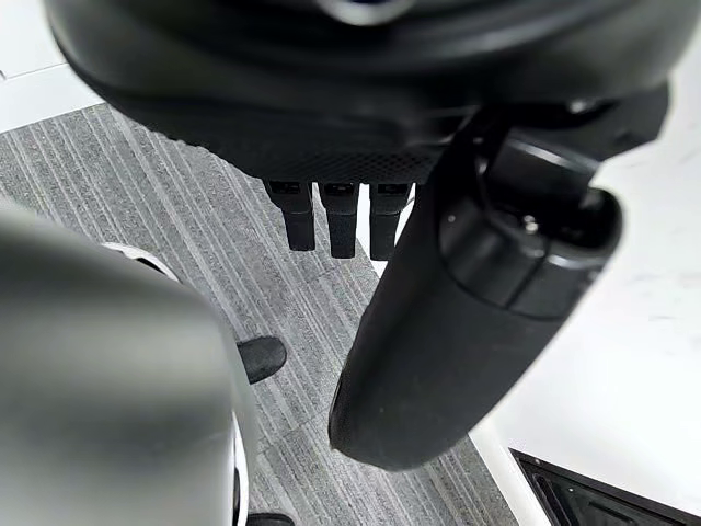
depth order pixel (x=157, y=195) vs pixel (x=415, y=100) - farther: Pixel (x=157, y=195)
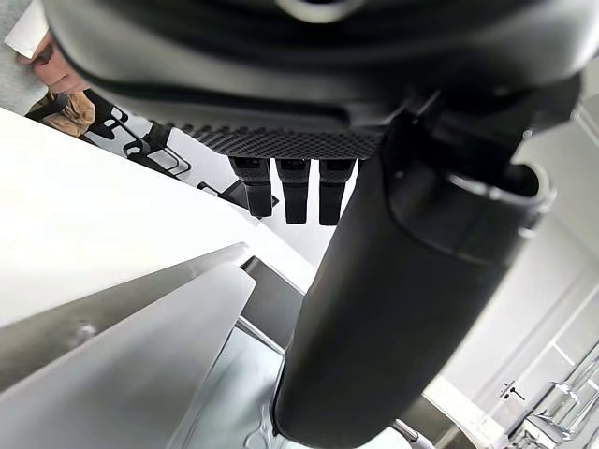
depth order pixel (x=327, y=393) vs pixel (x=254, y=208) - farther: Pixel (x=254, y=208)
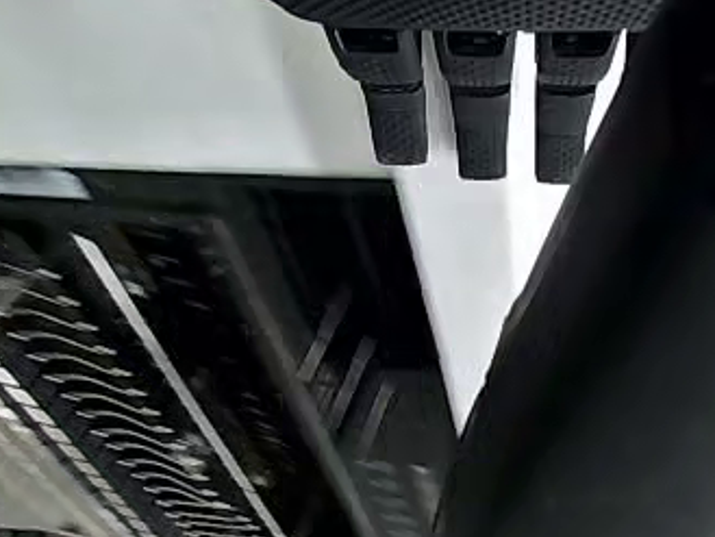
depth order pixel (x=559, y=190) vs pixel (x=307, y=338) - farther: Pixel (x=307, y=338)
